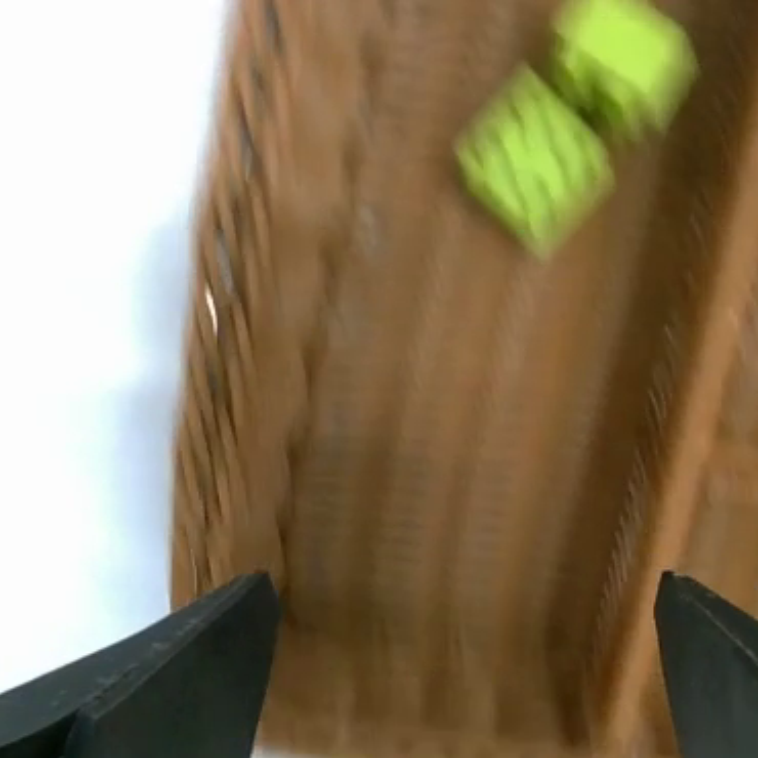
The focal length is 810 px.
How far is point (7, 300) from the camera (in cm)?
25.1
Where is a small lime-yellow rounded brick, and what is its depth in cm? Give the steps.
Position in the image: (535, 162)
Endpoints: (481, 111), (584, 213)
Apparent size = √((584 − 481)² + (213 − 111)²) = 145 px
Physical size ≈ 4.4 cm
Depth = focal length × physical size ÷ apparent size = 810 × 4.4 ÷ 145 = 24.6 cm
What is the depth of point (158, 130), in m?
0.24
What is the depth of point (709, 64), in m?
0.24
